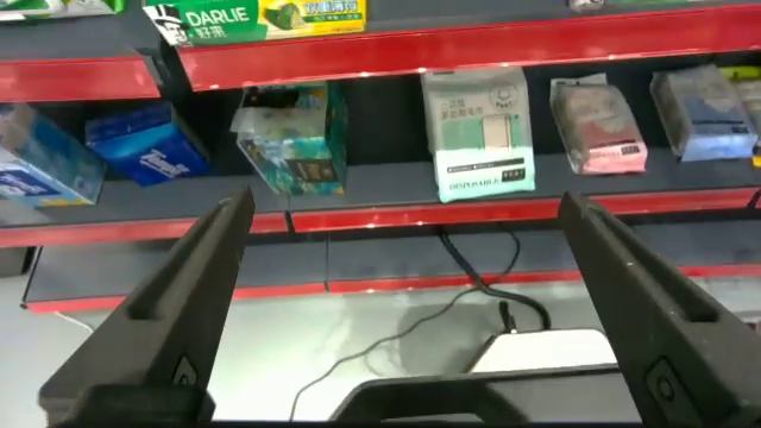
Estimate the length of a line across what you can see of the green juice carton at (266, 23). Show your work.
Actual size ≈ 18.3 cm
Edge pixels: (153, 23), (364, 23)
Size in pixels = 364 - 153 = 211 px
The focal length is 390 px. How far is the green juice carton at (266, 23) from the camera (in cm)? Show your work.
Distance = focal length * actual size / size in pixels = 390 * 18.3 / 211 = 33.8 cm
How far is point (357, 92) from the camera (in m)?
0.829
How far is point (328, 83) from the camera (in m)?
0.604
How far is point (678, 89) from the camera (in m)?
0.740
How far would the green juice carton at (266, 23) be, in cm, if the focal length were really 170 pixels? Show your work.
Distance = focal length * actual size / size in pixels = 170 * 18.3 / 211 = 14.7 cm
